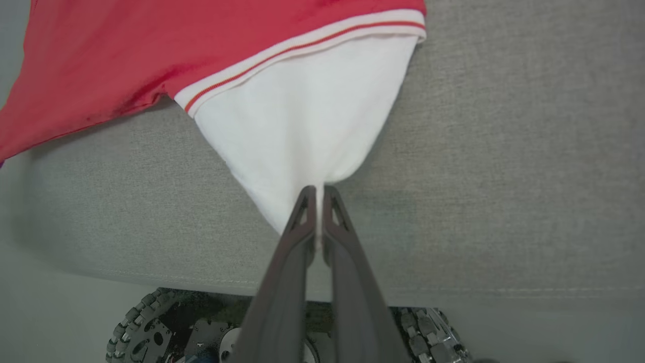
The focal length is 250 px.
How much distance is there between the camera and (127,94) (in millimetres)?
178

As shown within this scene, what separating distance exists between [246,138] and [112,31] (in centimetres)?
16.6

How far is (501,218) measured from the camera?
0.399 feet

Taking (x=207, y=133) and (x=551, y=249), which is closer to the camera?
(x=551, y=249)

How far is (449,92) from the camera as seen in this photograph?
126 mm

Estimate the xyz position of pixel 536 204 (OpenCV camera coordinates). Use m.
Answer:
(0.104, 0.013, 0.117)

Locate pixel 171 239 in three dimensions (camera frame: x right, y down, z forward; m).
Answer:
(-0.116, 0.047, 0.188)

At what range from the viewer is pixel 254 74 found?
0.149 meters

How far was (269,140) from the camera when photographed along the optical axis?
0.474 ft

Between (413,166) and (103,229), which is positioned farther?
(103,229)

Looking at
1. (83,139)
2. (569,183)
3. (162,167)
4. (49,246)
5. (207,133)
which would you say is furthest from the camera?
(49,246)

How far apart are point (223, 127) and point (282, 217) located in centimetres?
6.8

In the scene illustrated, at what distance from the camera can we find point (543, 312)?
5.19 inches

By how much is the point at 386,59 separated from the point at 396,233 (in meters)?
0.095

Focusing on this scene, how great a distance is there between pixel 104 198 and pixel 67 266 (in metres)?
0.105

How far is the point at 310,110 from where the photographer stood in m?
0.140

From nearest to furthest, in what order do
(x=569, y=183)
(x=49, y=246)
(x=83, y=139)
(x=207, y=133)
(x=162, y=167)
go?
(x=569, y=183) → (x=207, y=133) → (x=162, y=167) → (x=83, y=139) → (x=49, y=246)

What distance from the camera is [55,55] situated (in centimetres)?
21.8

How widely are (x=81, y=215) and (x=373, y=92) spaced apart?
276 mm

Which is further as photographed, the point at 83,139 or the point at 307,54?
the point at 83,139

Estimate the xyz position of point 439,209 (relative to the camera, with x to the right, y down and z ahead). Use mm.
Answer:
(62, 17, 130)

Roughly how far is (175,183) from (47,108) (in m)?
0.166

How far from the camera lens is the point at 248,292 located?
172mm
